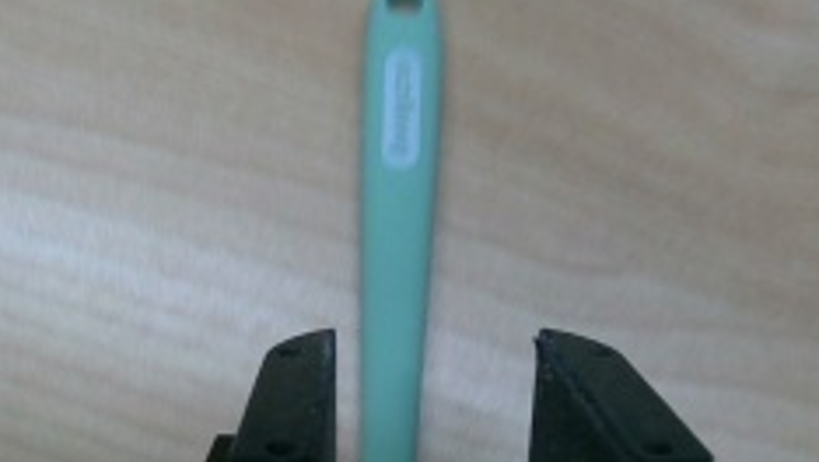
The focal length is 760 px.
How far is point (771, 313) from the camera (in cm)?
14.8
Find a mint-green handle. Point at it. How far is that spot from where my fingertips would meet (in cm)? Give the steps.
Where the fingertips would meet: at (433, 386), depth ≈ 11.2 cm
Mint-green handle: at (404, 47), depth ≈ 15.2 cm
Forward = object depth - fingertip depth = 15.2 - 11.2 = 4.0 cm
Right of the fingertips ≈ -0.3 cm
Down from the fingertips ≈ -6.6 cm
Straight-line distance = √(forward² + right² + down²) = √(4.0² + (-0.3)² + (-6.6)²) = 7.7 cm
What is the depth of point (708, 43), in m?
0.159
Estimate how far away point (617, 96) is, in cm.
15.6
